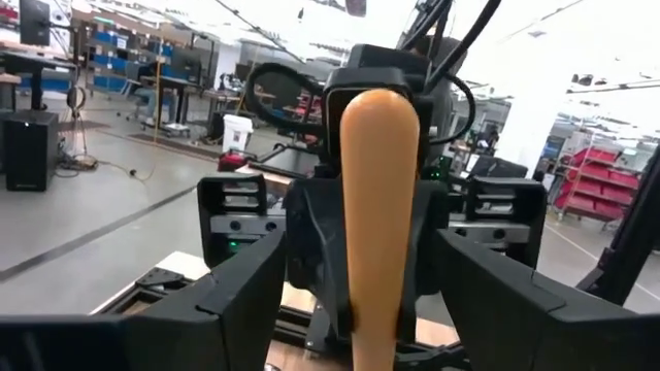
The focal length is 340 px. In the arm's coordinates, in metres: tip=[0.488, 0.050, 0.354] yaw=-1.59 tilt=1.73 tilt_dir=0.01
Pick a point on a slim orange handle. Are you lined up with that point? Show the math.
Slim orange handle: pixel (378, 133)
Spot straight below the gripper: (350, 294)
Offset right in the picture ≈ -0.008 m (measured parallel to the ground, though from here the point appears right of the landing spot)
Offset up in the picture ≈ -0.023 m (measured parallel to the ground, though from here the point appears above the landing spot)
Picture right, in the arm's axes = (cos(yaw), sin(yaw)) = (cos(-1.59), sin(-1.59)) = (-0.019, -1.000)
Picture up, in the arm's axes = (-sin(yaw), cos(yaw)) = (1.000, -0.019)
Move = offset right × picture right + offset up × picture up = -0.008 × (-0.019, -1.000) + (-0.023) × (1.000, -0.019) = (-0.023, 0.008) m
New position = tip + move = (0.488, 0.050) + (-0.023, 0.008) = (0.465, 0.058) m
Length of the move = √((-0.023)² + 0.008²) = 0.024 m
Lined up (within 0.02 m)? 0.024 ≥ 0.02, so no
